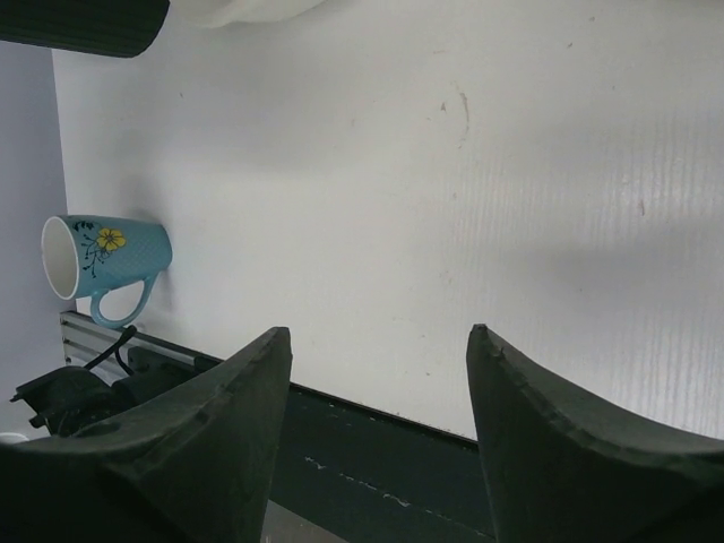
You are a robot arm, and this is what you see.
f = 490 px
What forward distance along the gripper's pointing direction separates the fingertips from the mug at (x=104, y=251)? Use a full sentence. The remaining forward travel before the fingers are even with the mug at (x=104, y=251) is 9.3 in.
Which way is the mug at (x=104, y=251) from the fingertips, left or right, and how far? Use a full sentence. To line the gripper up with the mug at (x=104, y=251), it needs to move 10.6 in left.
